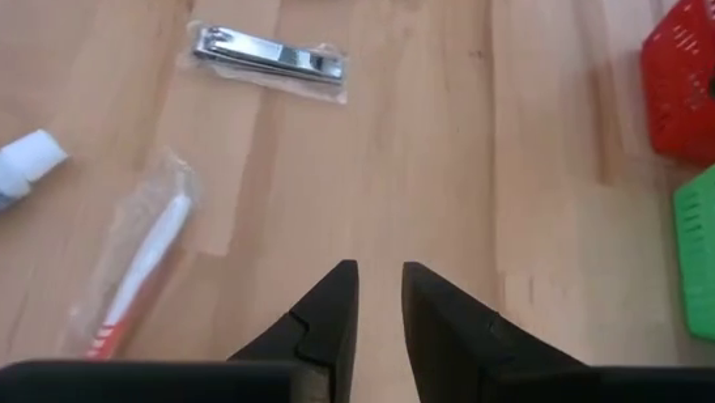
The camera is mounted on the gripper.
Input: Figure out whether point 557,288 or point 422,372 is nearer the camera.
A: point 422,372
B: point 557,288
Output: A
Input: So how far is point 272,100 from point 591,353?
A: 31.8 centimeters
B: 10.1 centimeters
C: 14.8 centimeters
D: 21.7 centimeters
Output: D
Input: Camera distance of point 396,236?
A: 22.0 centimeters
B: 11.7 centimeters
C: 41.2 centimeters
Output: A
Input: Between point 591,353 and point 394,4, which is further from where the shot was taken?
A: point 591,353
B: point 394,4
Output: B
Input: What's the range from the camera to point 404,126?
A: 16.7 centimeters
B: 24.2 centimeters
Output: B
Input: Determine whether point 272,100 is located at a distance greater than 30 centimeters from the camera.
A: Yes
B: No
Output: B
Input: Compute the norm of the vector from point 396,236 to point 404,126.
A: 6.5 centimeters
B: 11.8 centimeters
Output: A
